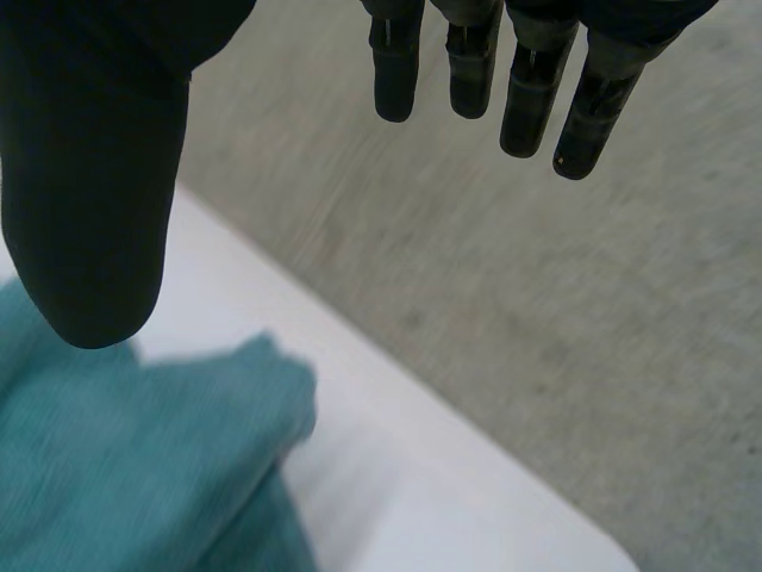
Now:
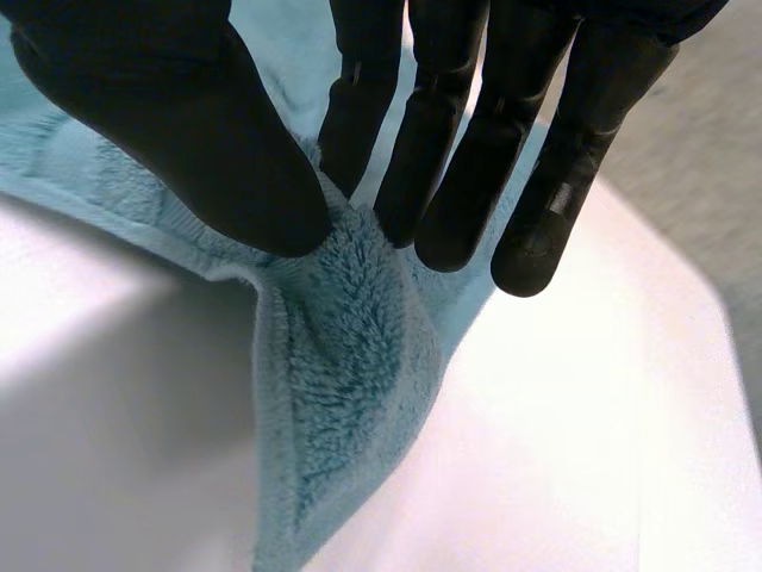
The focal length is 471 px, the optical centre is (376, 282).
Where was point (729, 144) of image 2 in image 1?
[605, 430]
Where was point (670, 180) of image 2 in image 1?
[569, 458]
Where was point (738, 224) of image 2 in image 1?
[633, 496]
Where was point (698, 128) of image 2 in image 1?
[578, 417]
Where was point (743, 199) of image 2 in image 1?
[630, 474]
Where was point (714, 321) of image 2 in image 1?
out of view
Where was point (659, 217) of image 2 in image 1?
[568, 490]
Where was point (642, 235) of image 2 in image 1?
[555, 516]
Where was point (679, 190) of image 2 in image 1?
[578, 466]
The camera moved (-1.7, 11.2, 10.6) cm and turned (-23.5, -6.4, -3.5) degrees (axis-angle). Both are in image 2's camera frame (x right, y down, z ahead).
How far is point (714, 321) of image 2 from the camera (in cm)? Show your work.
In image 1: out of view, so can't triangulate
Estimated depth ≈ 50.7 cm
